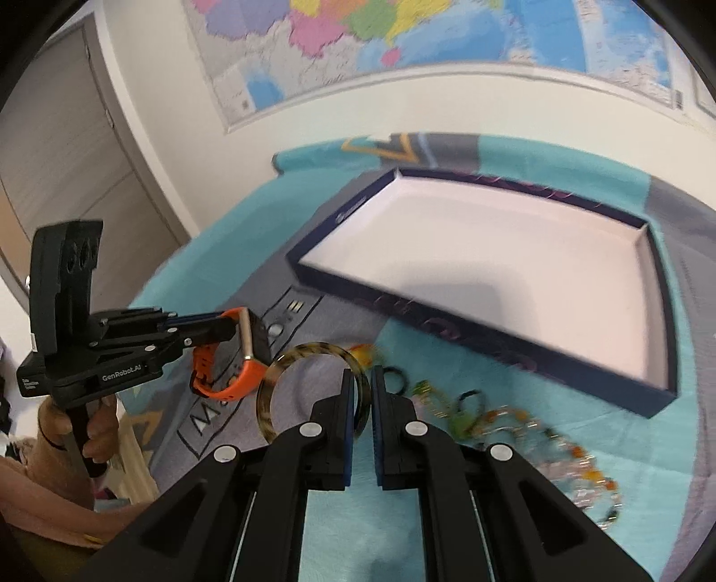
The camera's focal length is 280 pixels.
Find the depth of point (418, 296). 19.6 centimeters
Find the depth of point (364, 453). 13.6 centimeters
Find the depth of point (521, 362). 13.4 centimeters
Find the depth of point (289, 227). 33.1 centimeters
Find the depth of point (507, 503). 4.4 centimeters
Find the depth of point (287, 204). 39.1 centimeters
